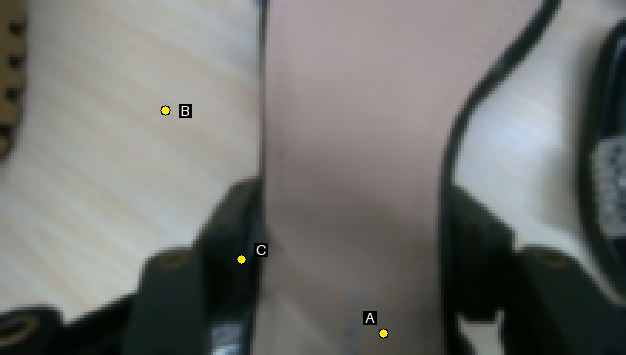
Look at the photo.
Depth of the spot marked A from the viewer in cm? Approx. 7.7 centimeters.
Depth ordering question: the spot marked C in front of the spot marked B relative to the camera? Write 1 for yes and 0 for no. 1
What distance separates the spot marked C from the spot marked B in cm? Approx. 11.1 centimeters.
